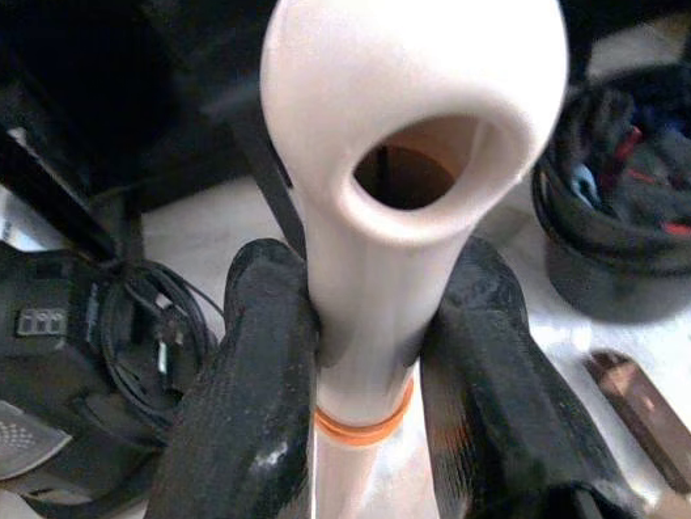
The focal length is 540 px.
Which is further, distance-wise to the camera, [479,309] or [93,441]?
[93,441]

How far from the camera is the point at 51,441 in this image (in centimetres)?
61.1

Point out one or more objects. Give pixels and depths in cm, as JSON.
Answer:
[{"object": "broom handle", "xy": [385, 273], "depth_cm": 7.0}]

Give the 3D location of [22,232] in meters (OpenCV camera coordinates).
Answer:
(-0.539, -0.045, 0.860)

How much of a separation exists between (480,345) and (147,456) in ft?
2.521

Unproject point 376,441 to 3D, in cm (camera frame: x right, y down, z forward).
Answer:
(0.6, 3.9, 11.4)

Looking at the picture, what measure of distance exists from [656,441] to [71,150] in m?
1.040

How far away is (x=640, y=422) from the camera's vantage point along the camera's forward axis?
0.709 m

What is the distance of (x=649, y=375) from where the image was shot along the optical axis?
77.8cm

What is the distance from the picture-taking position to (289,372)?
65mm

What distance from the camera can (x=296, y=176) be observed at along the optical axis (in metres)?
0.062

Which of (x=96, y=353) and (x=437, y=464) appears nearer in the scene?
(x=437, y=464)

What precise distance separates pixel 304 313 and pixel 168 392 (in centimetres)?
66.6

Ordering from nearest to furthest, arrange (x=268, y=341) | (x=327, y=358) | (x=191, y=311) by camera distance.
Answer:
(x=268, y=341) < (x=327, y=358) < (x=191, y=311)

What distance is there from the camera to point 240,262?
9.3cm

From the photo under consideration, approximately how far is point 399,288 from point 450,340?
0.40 inches

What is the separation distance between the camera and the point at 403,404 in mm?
112

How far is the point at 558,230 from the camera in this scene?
0.689 meters
